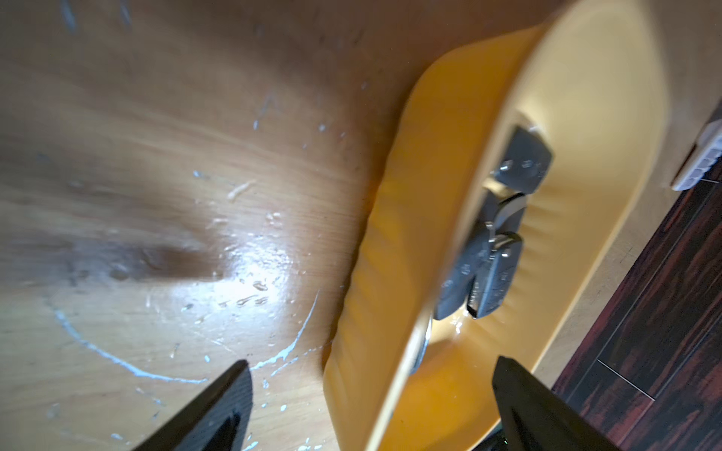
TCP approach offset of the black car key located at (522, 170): 11 centimeters
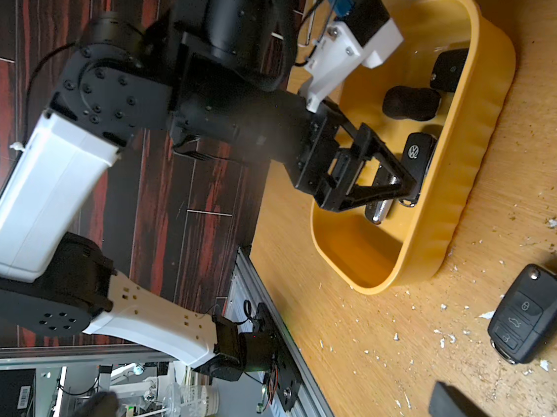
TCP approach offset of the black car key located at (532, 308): 11 centimeters
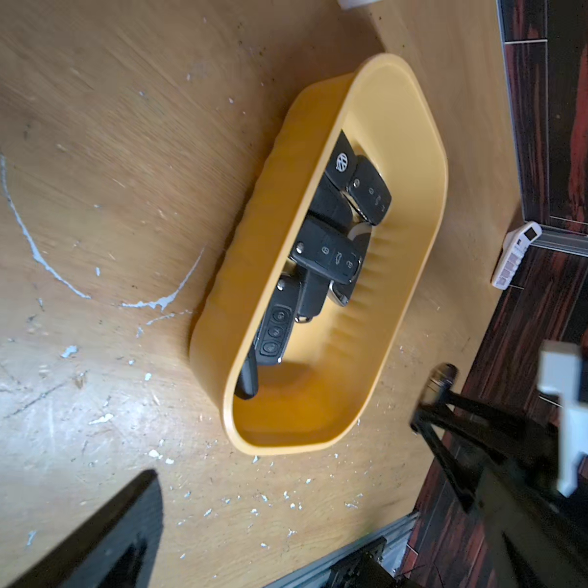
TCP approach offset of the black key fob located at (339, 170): 21 centimeters
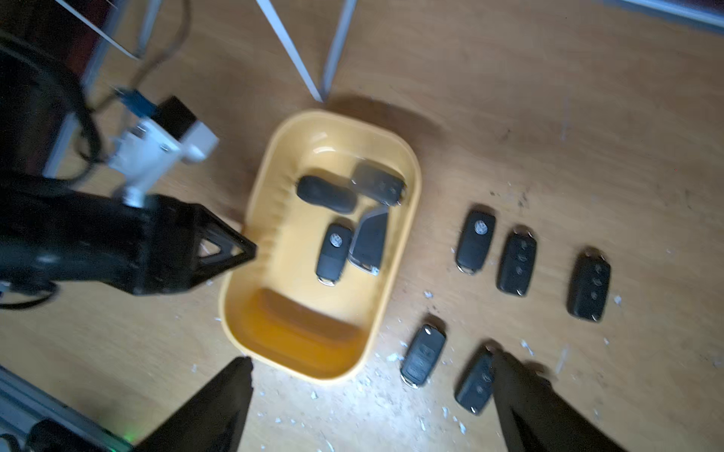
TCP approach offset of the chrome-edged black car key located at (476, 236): 19 centimeters
